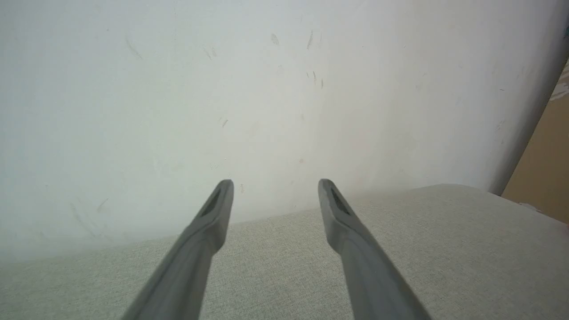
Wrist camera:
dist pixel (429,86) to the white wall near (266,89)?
406 millimetres
